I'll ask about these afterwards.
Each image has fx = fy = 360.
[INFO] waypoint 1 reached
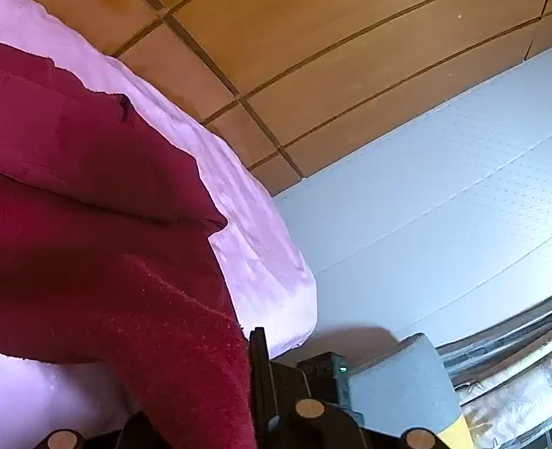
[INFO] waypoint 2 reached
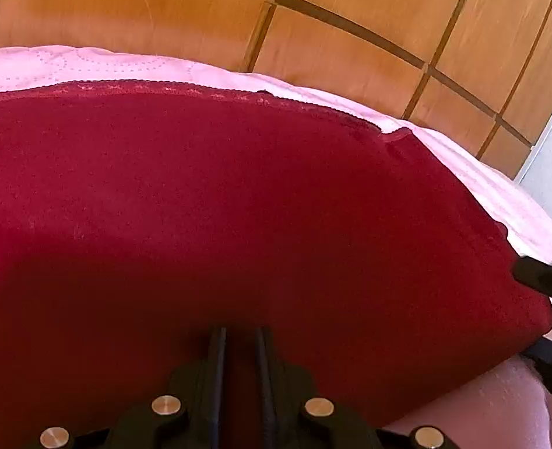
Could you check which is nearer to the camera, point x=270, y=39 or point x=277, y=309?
Point x=277, y=309.
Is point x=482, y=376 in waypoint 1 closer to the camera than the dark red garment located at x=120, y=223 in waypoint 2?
No.
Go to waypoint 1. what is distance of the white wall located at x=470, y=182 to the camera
~1.53m.
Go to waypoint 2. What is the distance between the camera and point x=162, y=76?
~0.34m.
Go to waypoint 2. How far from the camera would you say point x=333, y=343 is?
~0.14m.
